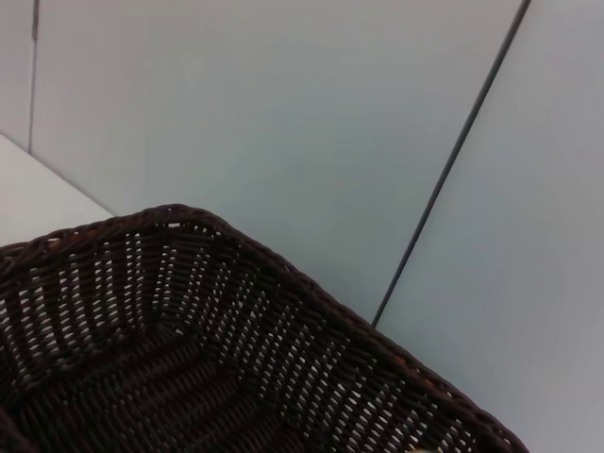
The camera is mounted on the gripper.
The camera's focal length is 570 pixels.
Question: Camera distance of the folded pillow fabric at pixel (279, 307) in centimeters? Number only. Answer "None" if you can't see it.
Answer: None

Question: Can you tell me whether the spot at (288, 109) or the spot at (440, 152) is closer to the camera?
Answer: spot at (440, 152)

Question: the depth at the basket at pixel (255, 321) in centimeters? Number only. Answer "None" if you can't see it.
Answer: 39.0

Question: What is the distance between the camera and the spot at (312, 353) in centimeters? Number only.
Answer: 37.1

